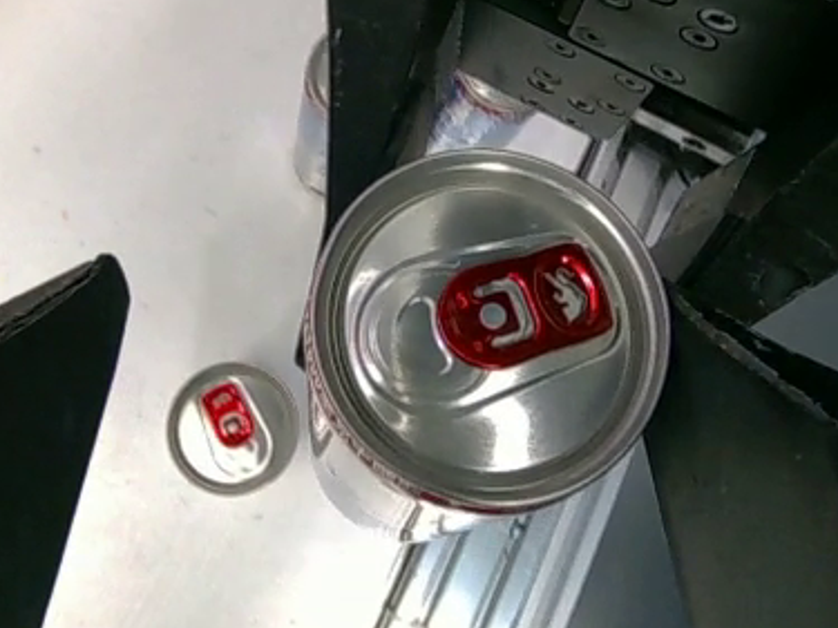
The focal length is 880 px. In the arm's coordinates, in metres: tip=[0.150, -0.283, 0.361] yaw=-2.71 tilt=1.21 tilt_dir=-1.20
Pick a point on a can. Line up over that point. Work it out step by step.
Can: at (488, 322)
Spot straight below the gripper: (373, 288)
Gap right in the picture ≈ 0.013 m
Gap up in the picture ≈ -0.010 m
Picture right, in the arm's axes = (cos(yaw), sin(yaw)) = (cos(-2.71), sin(-2.71)) = (-0.908, -0.418)
Picture up, in the arm's axes = (-sin(yaw), cos(yaw)) = (0.418, -0.908)
Move = gap right × picture right + gap up × picture up = 0.013 × (-0.908, -0.418) + (-0.010) × (0.418, -0.908) = (-0.016, 0.004) m
Goal = tip + move = (0.150, -0.283) + (-0.016, 0.004) = (0.134, -0.279) m
Distance to move = √((-0.016)² + 0.004²) = 0.016 m
Lined up already (within 0.02 m)? 0.016 < 0.02, so yes
